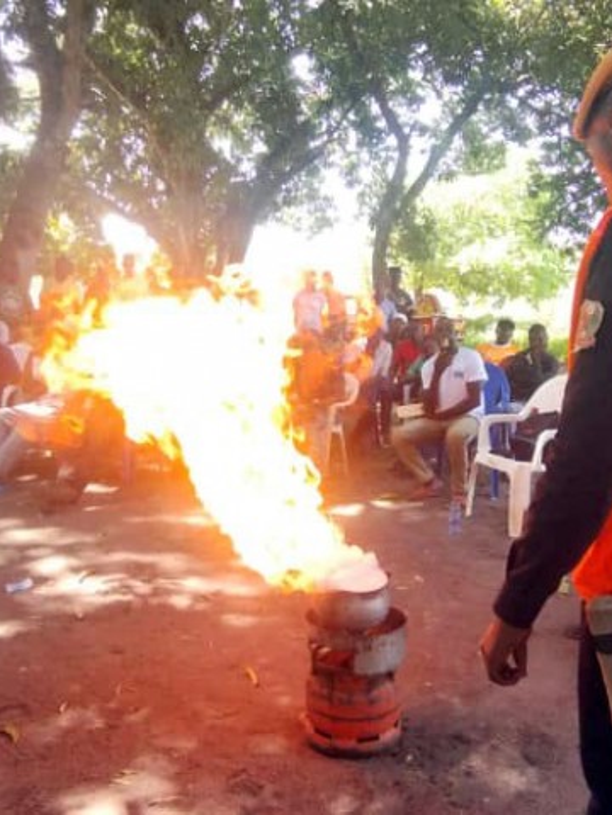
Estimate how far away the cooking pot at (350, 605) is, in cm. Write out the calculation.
Opposite edges: (310, 614), (390, 606)
Real size ≈ 36.5 cm
Size in the image = √((390 − 310)² + (614 − 606)²) = 80 px
Focal length ≈ 820 px
Distance = focal length × real size ÷ size in the image = 820 × 36.5 ÷ 80 = 374.1 cm
